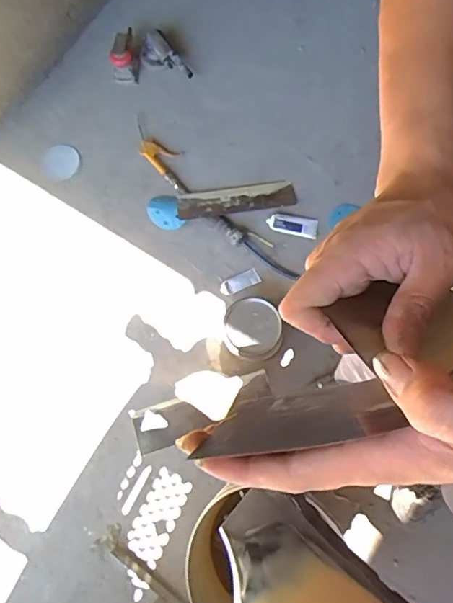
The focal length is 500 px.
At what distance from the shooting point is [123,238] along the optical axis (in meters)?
1.41

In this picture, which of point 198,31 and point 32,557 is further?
point 198,31

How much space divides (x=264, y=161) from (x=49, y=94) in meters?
0.65

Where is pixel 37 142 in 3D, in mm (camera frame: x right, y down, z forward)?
(-526, -445, 1403)

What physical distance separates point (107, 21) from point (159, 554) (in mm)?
1475

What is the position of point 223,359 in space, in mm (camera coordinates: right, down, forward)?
(-7, 151, 1316)

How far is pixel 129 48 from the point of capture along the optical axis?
1460mm

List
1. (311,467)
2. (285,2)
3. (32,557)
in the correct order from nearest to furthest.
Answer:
(311,467) → (32,557) → (285,2)

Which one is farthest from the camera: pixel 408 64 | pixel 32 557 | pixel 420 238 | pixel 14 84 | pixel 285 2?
pixel 285 2

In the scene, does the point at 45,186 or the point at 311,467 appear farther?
the point at 45,186

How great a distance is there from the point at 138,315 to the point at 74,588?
25.25 inches

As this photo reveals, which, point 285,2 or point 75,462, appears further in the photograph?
point 285,2

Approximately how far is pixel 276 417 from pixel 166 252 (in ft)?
3.80

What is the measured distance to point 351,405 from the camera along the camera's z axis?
0.816ft

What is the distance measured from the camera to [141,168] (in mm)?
1433

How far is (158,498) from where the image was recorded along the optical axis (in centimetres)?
121.7

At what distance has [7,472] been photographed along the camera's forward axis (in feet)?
4.06

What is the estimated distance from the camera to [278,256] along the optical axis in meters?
1.34

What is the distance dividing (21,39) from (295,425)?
1443mm

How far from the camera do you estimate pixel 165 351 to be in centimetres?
131.1

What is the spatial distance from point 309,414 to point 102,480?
1106 mm

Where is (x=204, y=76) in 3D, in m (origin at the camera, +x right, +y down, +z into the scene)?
(-0.066, -0.686, 1.511)

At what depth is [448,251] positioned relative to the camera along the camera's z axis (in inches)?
9.88
